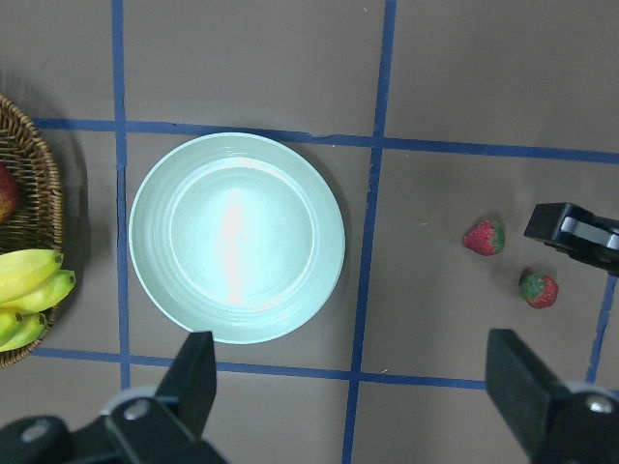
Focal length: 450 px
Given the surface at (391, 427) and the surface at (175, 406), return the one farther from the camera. the surface at (391, 427)
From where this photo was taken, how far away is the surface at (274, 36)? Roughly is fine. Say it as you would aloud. forty centimetres
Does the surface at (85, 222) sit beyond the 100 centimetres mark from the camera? no
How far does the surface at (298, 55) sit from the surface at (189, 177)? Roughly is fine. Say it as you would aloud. fifteen centimetres
